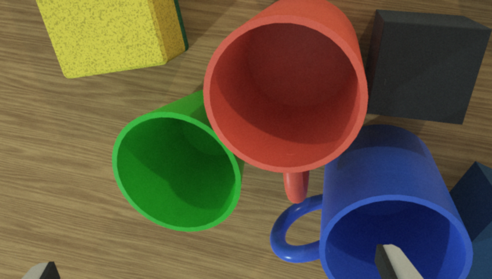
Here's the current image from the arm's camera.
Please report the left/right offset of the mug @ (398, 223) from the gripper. My estimate is 11.5 centimetres right.
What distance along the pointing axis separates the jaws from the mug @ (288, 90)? 16.9 centimetres.
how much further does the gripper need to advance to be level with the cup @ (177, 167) About 15.6 centimetres along the axis.
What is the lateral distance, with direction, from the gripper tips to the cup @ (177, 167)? It comes to 3.7 centimetres left.
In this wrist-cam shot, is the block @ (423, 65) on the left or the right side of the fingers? Hmm, right.
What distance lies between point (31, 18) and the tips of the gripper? The gap is 26.2 centimetres.
